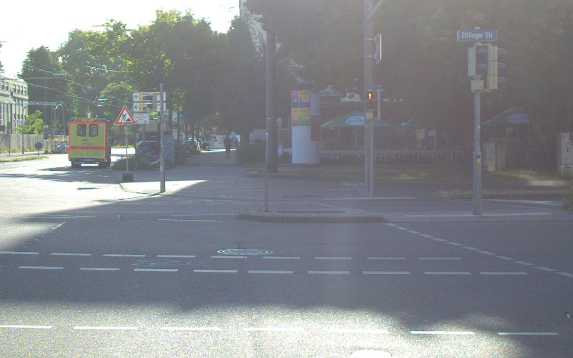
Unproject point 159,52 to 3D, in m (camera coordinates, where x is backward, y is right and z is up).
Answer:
(-76.74, -7.10, 7.02)

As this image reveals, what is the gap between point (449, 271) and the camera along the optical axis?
55.0ft

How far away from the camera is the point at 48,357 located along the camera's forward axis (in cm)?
993

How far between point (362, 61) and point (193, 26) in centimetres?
3221

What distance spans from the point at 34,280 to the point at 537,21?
3038 cm

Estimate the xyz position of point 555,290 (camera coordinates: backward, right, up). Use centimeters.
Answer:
(-1493, 290, -120)

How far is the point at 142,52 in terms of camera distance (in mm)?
76009

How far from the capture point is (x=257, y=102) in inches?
2846

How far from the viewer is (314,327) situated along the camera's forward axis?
38.7ft

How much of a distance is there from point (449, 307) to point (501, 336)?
6.58 ft

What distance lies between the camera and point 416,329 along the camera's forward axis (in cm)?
1183

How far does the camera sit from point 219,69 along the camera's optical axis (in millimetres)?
75070

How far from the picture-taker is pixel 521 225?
929 inches

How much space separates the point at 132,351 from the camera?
33.9 feet

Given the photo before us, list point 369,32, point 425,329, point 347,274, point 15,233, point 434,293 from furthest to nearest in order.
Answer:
point 369,32 → point 15,233 → point 347,274 → point 434,293 → point 425,329

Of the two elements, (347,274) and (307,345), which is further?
(347,274)

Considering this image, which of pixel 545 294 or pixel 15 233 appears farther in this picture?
pixel 15 233

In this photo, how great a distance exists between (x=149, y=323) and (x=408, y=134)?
218 feet

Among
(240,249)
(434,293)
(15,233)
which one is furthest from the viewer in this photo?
(15,233)

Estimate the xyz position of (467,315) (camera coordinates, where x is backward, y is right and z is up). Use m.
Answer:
(-12.83, 1.68, -1.26)

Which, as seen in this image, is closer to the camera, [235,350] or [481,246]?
[235,350]

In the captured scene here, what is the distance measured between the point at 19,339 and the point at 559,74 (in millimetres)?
37184

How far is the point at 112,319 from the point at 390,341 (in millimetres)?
2562
